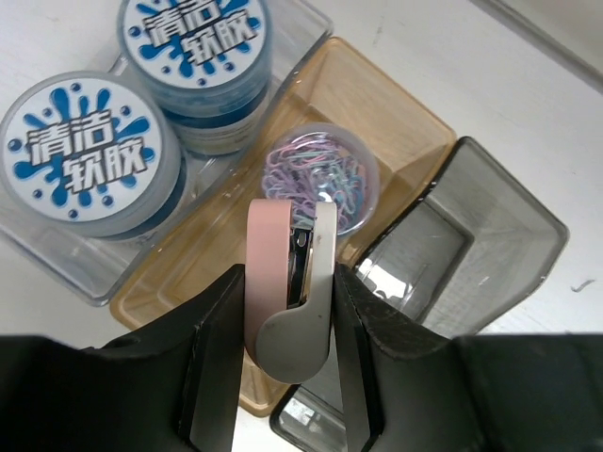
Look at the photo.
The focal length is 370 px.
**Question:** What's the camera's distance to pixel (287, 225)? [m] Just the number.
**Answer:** 0.128

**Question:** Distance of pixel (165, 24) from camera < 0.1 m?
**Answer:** nope

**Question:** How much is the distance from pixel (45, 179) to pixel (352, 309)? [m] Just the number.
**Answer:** 0.124

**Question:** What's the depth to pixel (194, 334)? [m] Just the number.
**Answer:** 0.078

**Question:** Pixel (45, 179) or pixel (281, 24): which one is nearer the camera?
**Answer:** pixel (45, 179)

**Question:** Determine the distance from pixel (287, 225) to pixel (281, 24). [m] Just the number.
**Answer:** 0.173

